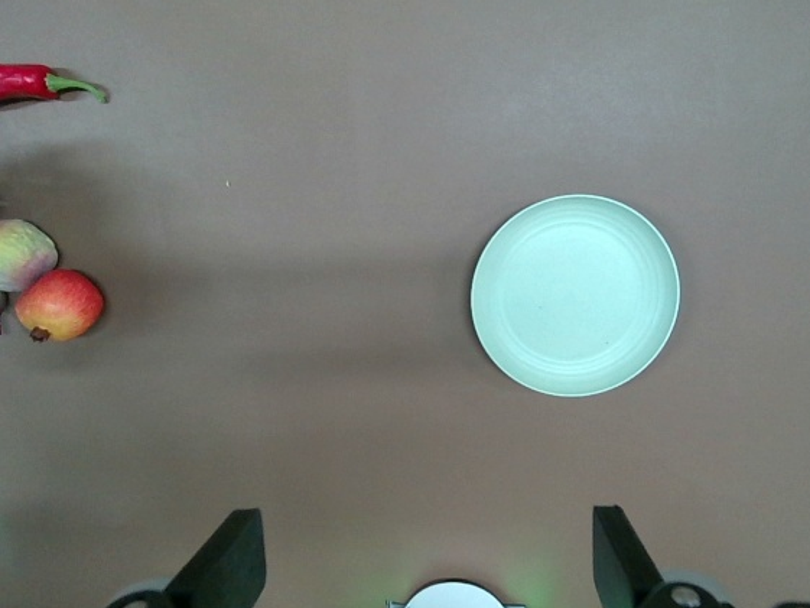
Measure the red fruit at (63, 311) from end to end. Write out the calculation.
True size ≈ 7.0 cm
Endpoints: (41, 278), (79, 334)
Size in pixels = √((79 − 41)² + (334 − 278)²) = 68 px
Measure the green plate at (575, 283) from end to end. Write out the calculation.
True size ≈ 22.3 cm
Endpoints: (501, 368), (648, 221)
Size in pixels = √((648 − 501)² + (368 − 221)²) = 208 px
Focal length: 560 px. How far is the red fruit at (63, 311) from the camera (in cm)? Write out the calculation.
Distance = focal length × true size / size in pixels = 560 × 7.0 / 68 = 57.6 cm
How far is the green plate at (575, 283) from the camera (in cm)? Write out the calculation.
Distance = focal length × true size / size in pixels = 560 × 22.3 / 208 = 60.0 cm
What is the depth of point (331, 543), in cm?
72.5
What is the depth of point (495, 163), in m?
0.594
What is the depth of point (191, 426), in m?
0.693
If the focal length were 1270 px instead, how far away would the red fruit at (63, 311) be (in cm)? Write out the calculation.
Distance = focal length × true size / size in pixels = 1270 × 7.0 / 68 = 130.7 cm
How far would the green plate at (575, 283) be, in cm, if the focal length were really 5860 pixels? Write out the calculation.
Distance = focal length × true size / size in pixels = 5860 × 22.3 / 208 = 628.3 cm
